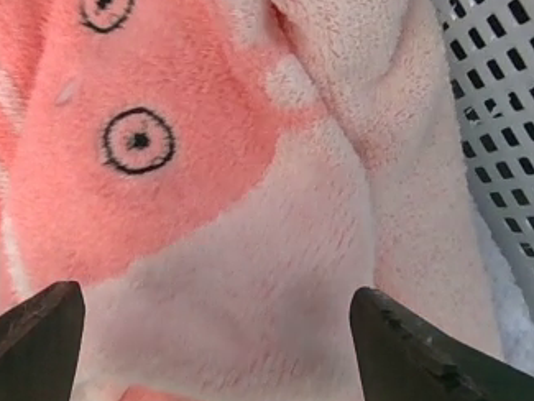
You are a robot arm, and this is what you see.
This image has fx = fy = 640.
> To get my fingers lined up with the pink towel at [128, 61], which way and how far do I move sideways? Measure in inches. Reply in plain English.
Roughly 1.0 inches to the left for the pink towel at [128, 61].
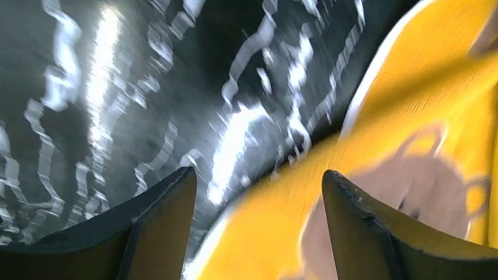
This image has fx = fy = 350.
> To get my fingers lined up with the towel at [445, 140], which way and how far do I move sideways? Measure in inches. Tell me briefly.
Roughly 5.0 inches to the right for the towel at [445, 140].
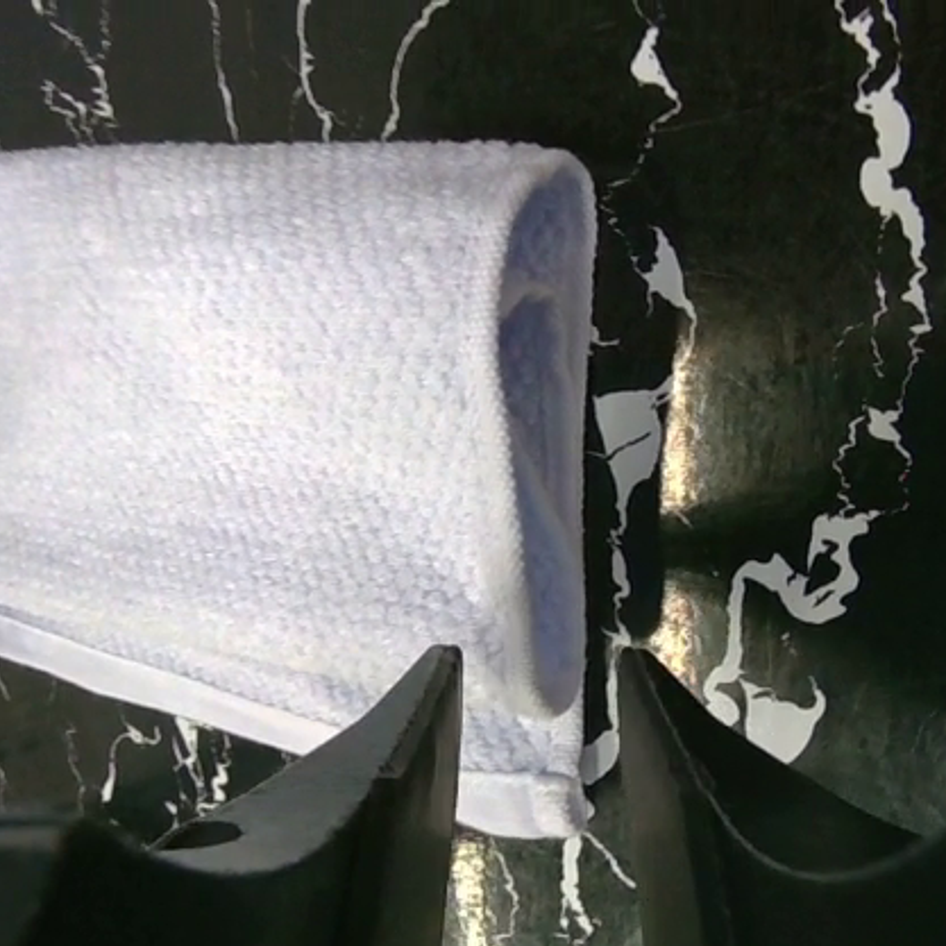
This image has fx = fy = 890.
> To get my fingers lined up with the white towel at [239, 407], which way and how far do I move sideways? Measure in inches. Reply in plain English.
Roughly 2.4 inches to the left for the white towel at [239, 407].
